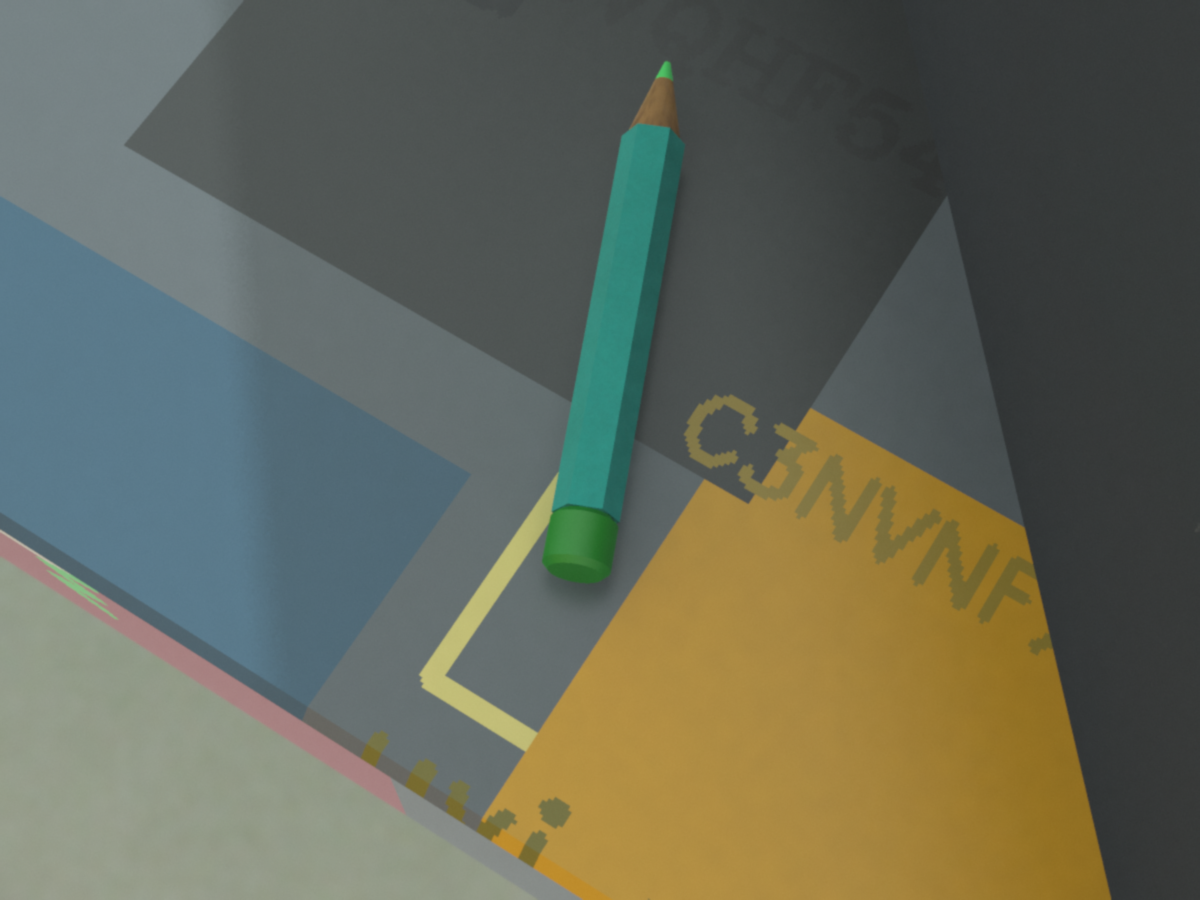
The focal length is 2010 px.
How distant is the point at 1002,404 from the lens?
312 millimetres

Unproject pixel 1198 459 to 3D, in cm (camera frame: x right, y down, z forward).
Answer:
(6.8, 0.1, 22.7)

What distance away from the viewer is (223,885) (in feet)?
3.022

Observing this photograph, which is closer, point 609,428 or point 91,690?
point 609,428

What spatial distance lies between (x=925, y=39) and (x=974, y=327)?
5.0 centimetres

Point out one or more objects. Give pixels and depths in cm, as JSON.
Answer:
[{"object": "pencil", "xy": [616, 343], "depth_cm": 31.0}]

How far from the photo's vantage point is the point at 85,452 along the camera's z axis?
31.4 centimetres

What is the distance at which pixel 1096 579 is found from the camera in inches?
10.77

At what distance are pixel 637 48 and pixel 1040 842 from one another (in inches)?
5.80

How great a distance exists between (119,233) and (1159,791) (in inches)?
7.27

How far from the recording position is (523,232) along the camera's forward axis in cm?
32.9

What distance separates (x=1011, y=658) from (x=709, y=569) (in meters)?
0.047

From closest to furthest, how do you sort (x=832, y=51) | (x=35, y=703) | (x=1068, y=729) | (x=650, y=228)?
(x=1068, y=729) → (x=650, y=228) → (x=832, y=51) → (x=35, y=703)

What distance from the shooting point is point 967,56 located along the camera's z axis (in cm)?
30.7

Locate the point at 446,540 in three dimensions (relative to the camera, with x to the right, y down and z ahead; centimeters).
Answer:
(-2.4, 1.4, 30.8)

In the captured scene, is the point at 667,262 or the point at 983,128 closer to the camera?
the point at 983,128

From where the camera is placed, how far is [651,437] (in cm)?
31.5

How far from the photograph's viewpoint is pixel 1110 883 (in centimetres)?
28.6
